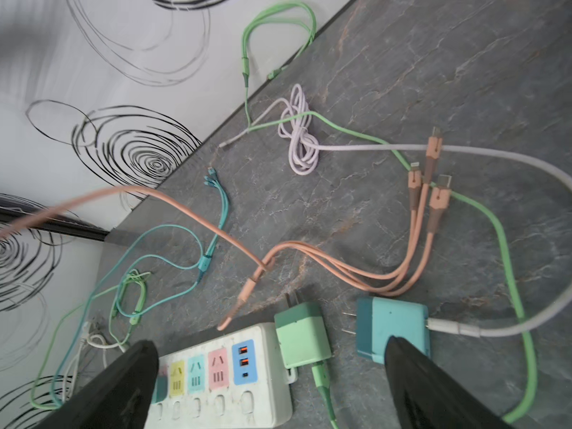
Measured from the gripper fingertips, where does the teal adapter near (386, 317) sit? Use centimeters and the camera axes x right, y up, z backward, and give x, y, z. (8.3, -1.9, -7.5)
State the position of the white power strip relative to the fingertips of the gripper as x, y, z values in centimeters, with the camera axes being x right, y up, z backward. (-4.7, -11.5, -15.6)
